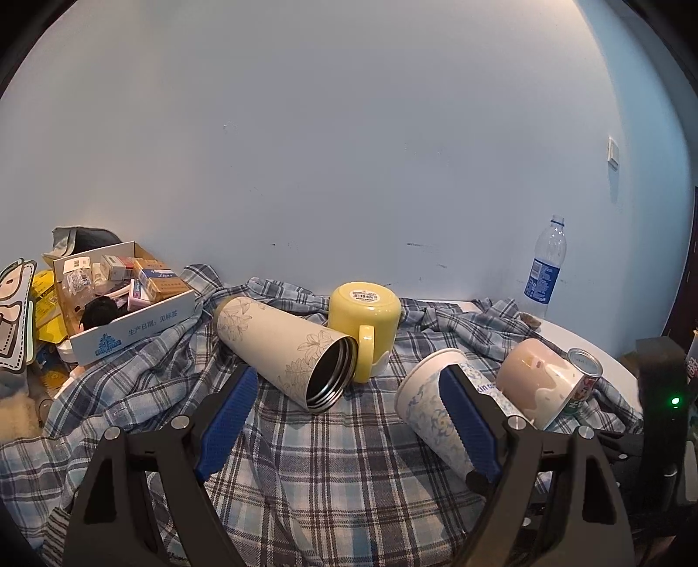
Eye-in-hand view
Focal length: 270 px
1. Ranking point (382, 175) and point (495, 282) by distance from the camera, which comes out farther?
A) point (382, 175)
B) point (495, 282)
B)
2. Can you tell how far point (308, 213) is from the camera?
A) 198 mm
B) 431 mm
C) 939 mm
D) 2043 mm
B)
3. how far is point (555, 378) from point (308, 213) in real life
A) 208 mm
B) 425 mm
B)
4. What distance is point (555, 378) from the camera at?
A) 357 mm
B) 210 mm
B)
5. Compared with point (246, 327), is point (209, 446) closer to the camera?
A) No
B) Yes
B)
